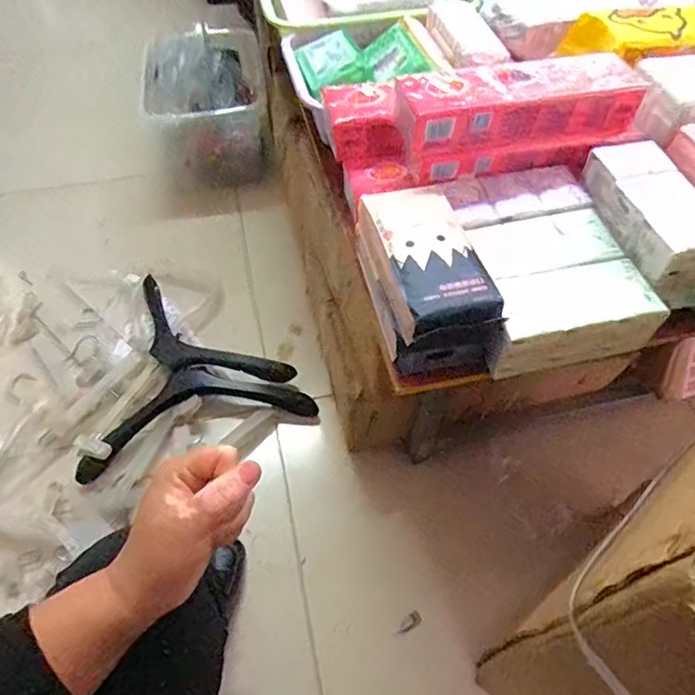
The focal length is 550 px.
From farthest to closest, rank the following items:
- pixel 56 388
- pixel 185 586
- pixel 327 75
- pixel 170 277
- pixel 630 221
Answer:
pixel 170 277, pixel 56 388, pixel 327 75, pixel 630 221, pixel 185 586

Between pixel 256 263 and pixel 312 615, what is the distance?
816mm

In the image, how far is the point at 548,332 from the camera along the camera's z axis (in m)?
0.508

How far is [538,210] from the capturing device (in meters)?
0.602

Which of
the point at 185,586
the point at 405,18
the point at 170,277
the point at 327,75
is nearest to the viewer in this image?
the point at 185,586

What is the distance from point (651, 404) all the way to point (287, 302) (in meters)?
0.758

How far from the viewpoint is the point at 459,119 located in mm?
568

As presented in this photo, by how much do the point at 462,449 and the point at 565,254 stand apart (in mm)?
493

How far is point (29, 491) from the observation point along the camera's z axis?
944 mm

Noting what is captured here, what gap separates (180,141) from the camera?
4.711ft

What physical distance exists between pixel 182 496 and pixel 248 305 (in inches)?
35.32

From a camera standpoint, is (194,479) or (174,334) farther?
(174,334)

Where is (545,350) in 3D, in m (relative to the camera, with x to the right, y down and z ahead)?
(0.190, 0.003, 0.527)

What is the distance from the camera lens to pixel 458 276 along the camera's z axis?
507mm

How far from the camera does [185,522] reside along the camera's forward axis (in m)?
0.350

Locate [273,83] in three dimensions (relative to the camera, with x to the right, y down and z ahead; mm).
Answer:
(-192, -679, 1414)

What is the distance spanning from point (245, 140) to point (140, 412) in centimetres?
80.9

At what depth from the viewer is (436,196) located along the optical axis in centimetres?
58.7

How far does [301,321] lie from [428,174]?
64.6 centimetres

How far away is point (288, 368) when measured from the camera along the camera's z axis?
1.076m

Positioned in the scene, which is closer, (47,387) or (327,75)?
(327,75)

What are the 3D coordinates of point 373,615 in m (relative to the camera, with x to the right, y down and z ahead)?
(0.039, 0.413, 0.847)

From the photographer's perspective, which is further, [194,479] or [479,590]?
[479,590]
